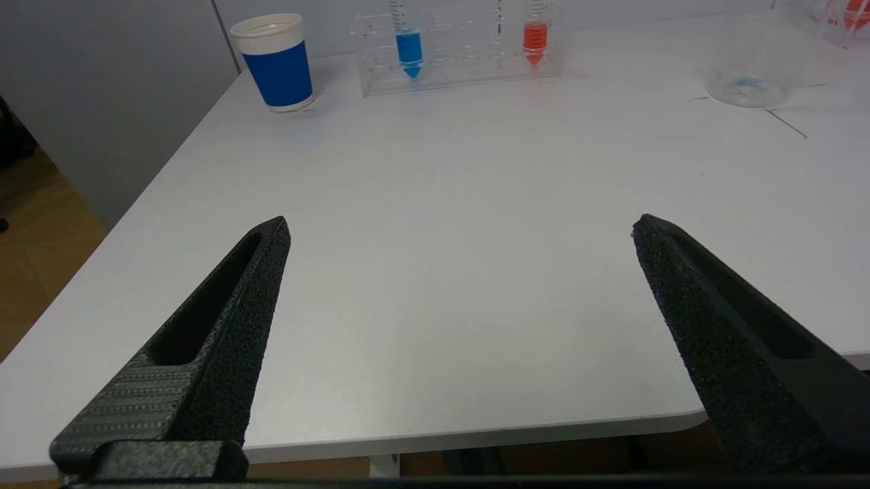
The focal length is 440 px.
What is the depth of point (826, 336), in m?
0.232
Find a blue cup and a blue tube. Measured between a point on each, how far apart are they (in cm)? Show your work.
Blue cup: pixel (275, 62), depth ~ 48.5 cm
Blue tube: pixel (409, 53), depth ~ 53.0 cm
Offset across the image ~ 15.0 cm
Depth offset = 53.0 - 48.5 = 4.5 cm
Distance = sqrt(offset across the image**2 + depth offset**2) = sqrt(15.0**2 + 4.5**2) = 15.7 cm
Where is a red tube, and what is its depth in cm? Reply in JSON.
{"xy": [534, 37], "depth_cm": 49.6}
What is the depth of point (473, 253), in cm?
30.9
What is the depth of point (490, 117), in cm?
46.0
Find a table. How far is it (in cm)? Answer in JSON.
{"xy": [435, 285], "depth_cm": 29.0}
